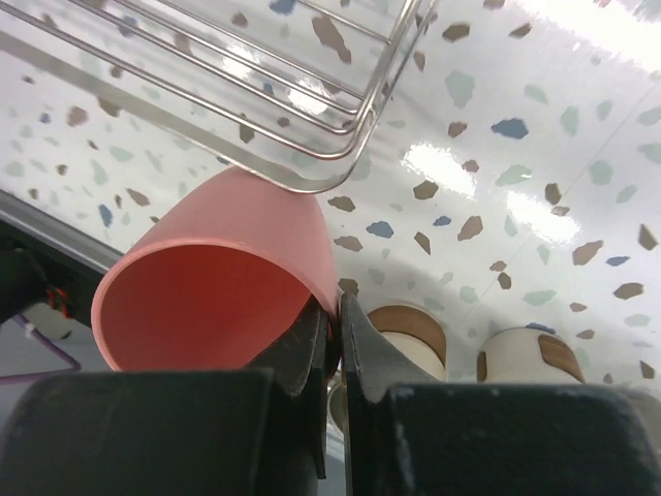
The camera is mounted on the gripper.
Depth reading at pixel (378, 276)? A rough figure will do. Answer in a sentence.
It's 12 inches away.
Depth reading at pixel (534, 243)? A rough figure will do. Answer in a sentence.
I'd say 10 inches.
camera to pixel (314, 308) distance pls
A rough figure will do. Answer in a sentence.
I'd say 5 inches.
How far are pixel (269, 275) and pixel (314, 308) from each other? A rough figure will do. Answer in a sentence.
The distance is about 3 inches.
